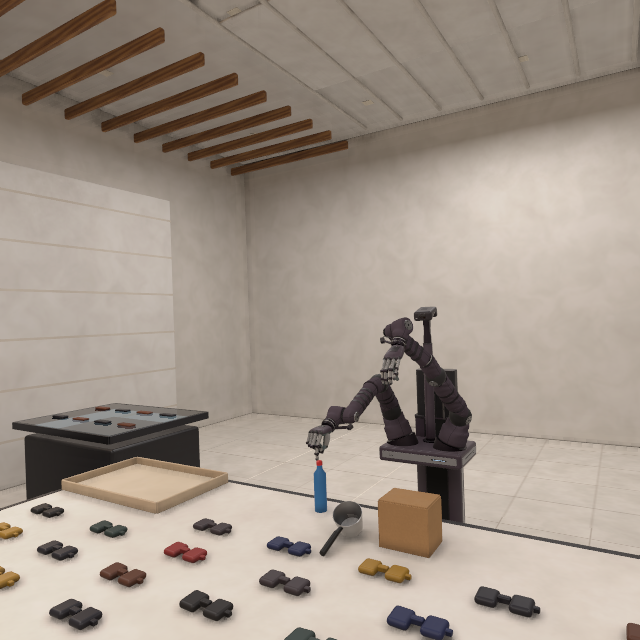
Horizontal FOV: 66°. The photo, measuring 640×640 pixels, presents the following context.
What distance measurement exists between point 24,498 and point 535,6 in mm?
6370

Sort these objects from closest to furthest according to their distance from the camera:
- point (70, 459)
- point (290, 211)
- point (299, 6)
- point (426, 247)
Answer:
point (70, 459), point (299, 6), point (426, 247), point (290, 211)

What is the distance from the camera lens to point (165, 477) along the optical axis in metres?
2.537

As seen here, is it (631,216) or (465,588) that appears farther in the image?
(631,216)

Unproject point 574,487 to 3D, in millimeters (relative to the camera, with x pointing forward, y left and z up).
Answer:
(4407, -2260, -1487)

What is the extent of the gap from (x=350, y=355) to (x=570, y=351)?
9.728 ft

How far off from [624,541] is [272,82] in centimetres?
539.4

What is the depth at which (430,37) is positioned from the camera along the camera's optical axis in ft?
15.532

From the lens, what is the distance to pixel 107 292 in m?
5.894

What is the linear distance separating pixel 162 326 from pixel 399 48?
4.331 meters

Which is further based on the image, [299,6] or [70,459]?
[299,6]

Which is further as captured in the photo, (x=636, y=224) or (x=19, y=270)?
(x=636, y=224)

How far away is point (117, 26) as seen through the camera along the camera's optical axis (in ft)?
14.568

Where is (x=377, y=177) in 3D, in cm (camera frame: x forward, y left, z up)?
(716.9, -83.1, 205.9)

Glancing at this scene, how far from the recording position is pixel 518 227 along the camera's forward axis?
6.190 meters

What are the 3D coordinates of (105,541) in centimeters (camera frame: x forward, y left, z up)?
(183.6, 79.3, -81.9)

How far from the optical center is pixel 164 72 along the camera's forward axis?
4.800 m

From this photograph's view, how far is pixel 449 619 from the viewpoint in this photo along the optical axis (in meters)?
1.296

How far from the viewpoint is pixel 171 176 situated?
23.213ft

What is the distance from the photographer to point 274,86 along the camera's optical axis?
18.646 ft

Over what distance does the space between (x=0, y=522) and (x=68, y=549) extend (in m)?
0.552

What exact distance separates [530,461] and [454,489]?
287.7 cm

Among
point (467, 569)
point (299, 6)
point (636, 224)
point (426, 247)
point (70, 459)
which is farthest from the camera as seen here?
point (426, 247)
